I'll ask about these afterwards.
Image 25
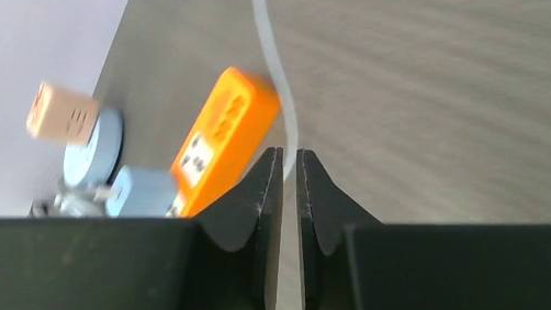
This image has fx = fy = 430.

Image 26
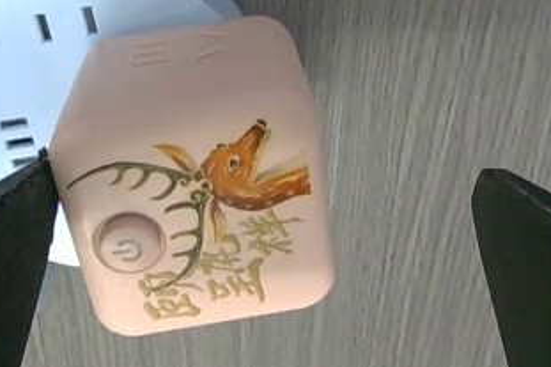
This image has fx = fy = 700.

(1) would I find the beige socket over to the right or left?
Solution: left
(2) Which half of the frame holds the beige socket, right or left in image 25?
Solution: left
